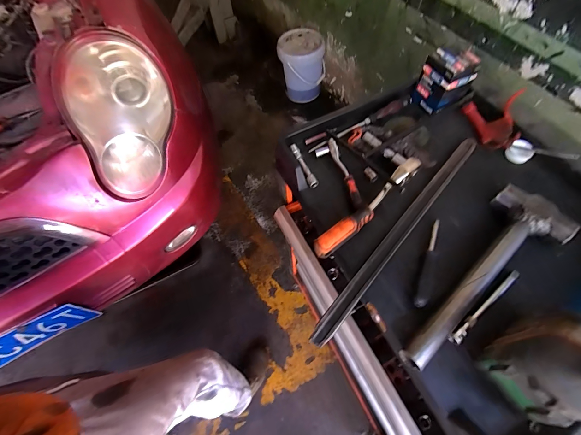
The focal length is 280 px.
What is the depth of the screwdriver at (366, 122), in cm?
55.7
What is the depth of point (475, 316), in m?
0.380
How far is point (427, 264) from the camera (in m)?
0.412
